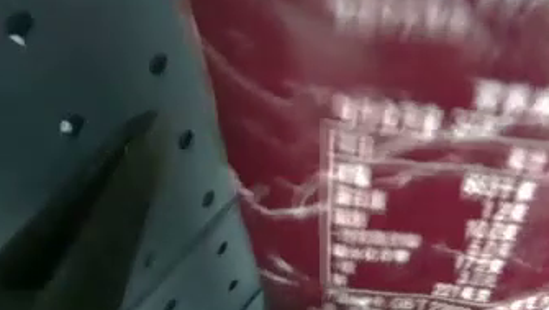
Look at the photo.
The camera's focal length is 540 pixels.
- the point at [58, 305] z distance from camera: 8.2 cm
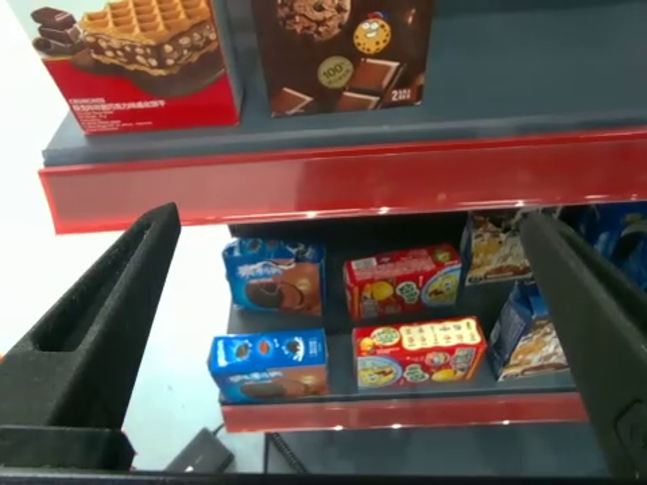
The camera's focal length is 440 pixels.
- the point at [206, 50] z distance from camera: 22.2 cm
